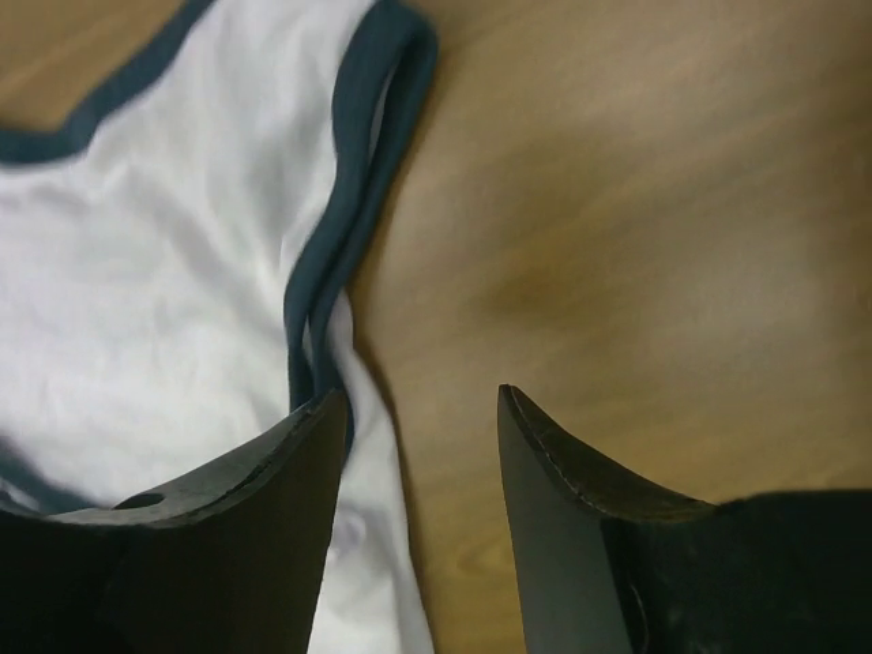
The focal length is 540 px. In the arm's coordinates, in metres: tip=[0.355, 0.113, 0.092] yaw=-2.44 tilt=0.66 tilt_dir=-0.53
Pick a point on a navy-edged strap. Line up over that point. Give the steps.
Navy-edged strap: pixel (395, 47)
Spot straight below the gripper: (468, 338)
Error right in the picture ≈ -0.022 m
Error up in the picture ≈ 0.102 m
Picture right, in the arm's axes = (cos(yaw), sin(yaw)) = (cos(-2.44), sin(-2.44)) = (-0.764, -0.645)
Picture up, in the arm's axes = (-sin(yaw), cos(yaw)) = (0.645, -0.764)
Move = error right × picture right + error up × picture up = -0.022 × (-0.764, -0.645) + 0.102 × (0.645, -0.764) = (0.083, -0.064) m
Target = tip + move = (0.355, 0.113) + (0.083, -0.064) = (0.438, 0.049) m
Length of the move = √(0.083² + (-0.064)²) = 0.105 m
Lined up already (within 0.02 m)? 0.105 ≥ 0.02, so no
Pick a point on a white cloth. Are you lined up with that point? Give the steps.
White cloth: pixel (153, 244)
Spot straight below the gripper: (468, 338)
Error right in the picture ≈ -0.136 m
Error up in the picture ≈ 0.037 m
Picture right, in the arm's axes = (cos(yaw), sin(yaw)) = (cos(-2.44), sin(-2.44)) = (-0.764, -0.645)
Picture up, in the arm's axes = (-sin(yaw), cos(yaw)) = (0.645, -0.764)
Move = error right × picture right + error up × picture up = -0.136 × (-0.764, -0.645) + 0.037 × (0.645, -0.764) = (0.128, 0.059) m
Target = tip + move = (0.355, 0.113) + (0.128, 0.059) = (0.483, 0.172) m
Length of the move = √(0.128² + 0.059²) = 0.141 m
Lined up (within 0.02 m)? 0.141 ≥ 0.02, so no
